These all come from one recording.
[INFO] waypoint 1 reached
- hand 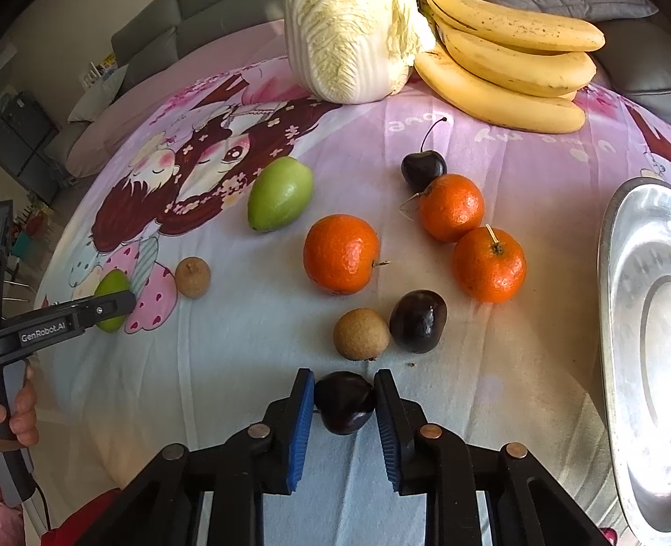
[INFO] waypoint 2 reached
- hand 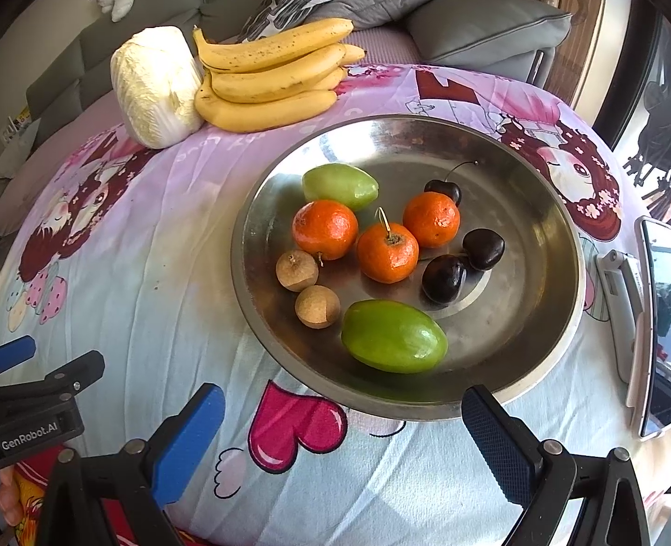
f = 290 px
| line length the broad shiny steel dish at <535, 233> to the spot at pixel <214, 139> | 336 millimetres |
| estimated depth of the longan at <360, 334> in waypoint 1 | 121 millimetres |
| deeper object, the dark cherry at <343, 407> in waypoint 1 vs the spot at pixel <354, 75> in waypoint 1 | the spot at pixel <354, 75> in waypoint 1 |
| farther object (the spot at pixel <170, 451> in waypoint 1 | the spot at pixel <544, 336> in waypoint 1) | the spot at pixel <544, 336> in waypoint 1 |
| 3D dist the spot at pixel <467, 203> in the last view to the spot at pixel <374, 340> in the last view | 141 millimetres |
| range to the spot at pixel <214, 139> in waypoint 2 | 290 millimetres |
